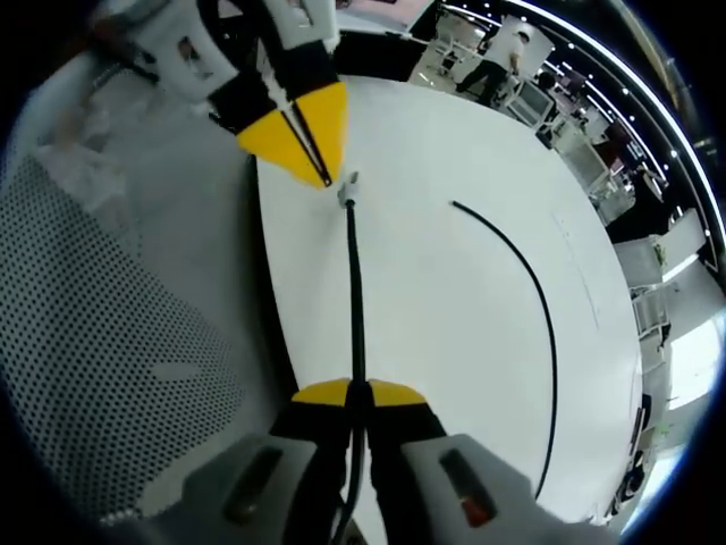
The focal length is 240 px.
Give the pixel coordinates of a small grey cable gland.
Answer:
[351, 185]

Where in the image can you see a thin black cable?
(353, 285)

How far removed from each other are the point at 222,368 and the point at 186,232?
13.4cm

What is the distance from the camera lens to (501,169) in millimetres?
397

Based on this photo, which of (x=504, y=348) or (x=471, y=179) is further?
(x=471, y=179)

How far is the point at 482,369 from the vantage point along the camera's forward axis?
21.5 cm

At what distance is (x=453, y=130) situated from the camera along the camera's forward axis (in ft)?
1.338

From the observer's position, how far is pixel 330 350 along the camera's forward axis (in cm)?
19.0

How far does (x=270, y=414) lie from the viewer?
15.9 centimetres

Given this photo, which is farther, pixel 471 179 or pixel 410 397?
pixel 471 179

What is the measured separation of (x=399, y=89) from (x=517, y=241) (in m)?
0.442

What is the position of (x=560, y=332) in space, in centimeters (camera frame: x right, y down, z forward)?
(31.0, 8.8, 27.0)

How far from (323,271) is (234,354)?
4.27 inches

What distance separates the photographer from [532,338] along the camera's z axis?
0.249m

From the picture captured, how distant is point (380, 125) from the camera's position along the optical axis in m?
0.340

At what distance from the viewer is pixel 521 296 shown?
26.9 centimetres

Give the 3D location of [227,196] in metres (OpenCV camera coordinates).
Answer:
(-0.147, -0.085, 0.222)

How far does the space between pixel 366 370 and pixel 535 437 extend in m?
0.258

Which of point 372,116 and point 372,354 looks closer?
point 372,354
